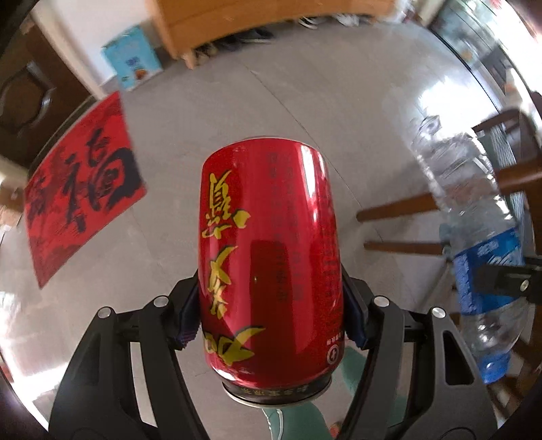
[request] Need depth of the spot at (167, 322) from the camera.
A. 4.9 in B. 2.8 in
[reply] B
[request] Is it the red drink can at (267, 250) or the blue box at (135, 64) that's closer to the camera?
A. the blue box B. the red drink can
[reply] B
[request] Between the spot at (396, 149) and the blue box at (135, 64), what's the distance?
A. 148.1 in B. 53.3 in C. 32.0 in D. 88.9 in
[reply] B
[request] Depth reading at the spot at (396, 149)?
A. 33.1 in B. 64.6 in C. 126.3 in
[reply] A
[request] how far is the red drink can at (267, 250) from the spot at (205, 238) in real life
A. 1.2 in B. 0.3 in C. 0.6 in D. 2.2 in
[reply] A
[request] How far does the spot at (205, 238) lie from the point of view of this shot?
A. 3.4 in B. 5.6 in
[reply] A
